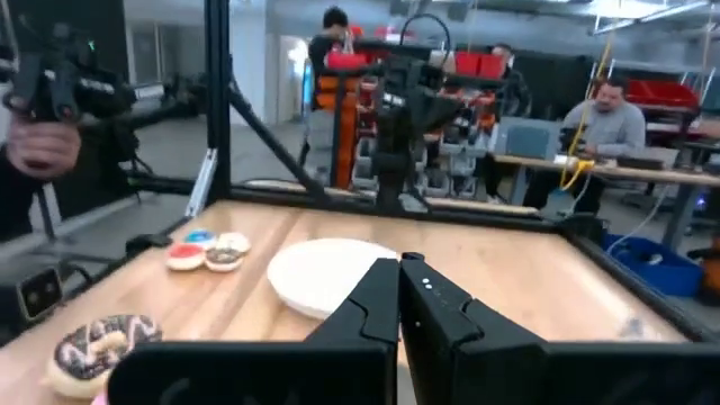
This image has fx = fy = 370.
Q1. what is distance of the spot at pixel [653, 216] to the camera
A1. Roughly 3.36 m from the viewpoint.

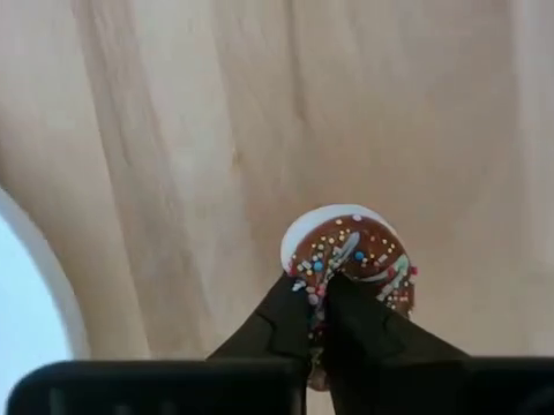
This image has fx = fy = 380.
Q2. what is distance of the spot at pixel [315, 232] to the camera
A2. Roughly 0.10 m from the viewpoint.

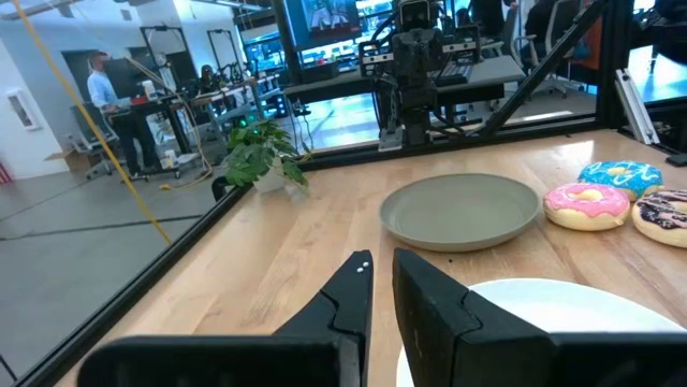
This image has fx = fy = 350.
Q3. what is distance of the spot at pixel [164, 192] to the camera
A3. Roughly 3.77 m from the viewpoint.

